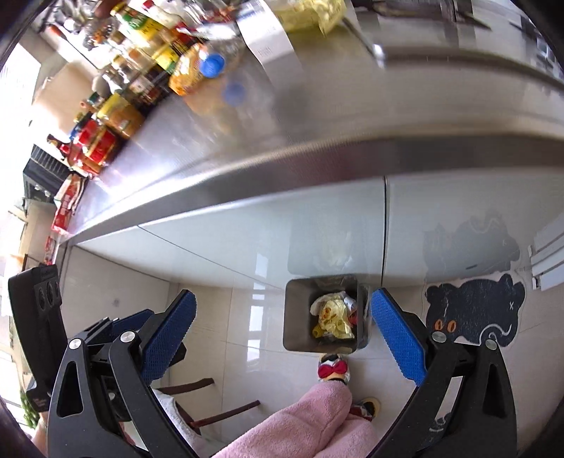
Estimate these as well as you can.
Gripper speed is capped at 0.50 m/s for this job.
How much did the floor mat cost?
I can't tell the mat's price from a photo.
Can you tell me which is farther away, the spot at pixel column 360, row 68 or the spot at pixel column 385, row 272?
the spot at pixel column 385, row 272
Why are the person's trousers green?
The trousers are actually pink, not green.
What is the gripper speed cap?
0.50 m/s.
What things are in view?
I can see a metal counter with bottles and jars, white cabinets, a bin with rubbish in it, a dark mat with a bear design, a person's legs and a black gripper with blue pads.
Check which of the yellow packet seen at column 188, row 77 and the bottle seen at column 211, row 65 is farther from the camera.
the yellow packet
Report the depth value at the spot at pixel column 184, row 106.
25.6 cm
